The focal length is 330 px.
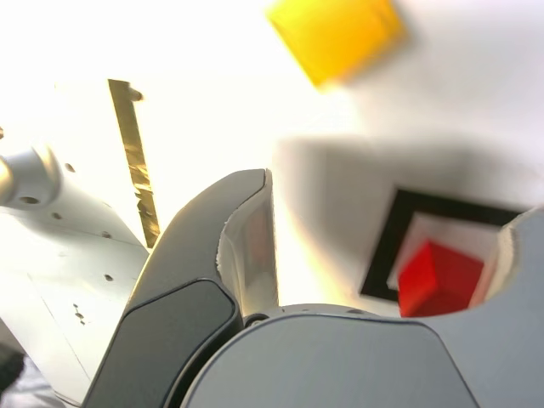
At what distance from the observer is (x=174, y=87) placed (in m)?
0.201

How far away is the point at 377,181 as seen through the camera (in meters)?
0.204

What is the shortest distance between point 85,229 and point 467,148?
0.311 m

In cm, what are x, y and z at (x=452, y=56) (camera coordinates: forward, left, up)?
(15.6, -8.7, 7.0)

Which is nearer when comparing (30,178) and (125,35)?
(125,35)

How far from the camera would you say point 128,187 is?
0.261 m

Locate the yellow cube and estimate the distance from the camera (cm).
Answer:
[336,34], 12.7 cm

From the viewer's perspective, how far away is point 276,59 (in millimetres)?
177

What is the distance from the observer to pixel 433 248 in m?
0.216

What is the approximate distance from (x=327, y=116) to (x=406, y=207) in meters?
0.077

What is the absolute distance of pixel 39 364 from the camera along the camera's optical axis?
1.841 feet

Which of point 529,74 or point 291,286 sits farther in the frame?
point 291,286

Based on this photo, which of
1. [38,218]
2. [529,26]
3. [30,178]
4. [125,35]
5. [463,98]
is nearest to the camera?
[529,26]

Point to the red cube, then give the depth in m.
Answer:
(440, 277), 0.197 m

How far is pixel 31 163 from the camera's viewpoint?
254 millimetres

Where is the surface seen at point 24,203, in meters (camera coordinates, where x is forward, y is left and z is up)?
(0.278, 0.207, 0.001)

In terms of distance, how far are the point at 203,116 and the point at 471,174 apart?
0.162m

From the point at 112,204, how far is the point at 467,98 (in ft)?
0.861

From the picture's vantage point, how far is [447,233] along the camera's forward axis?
8.35 inches
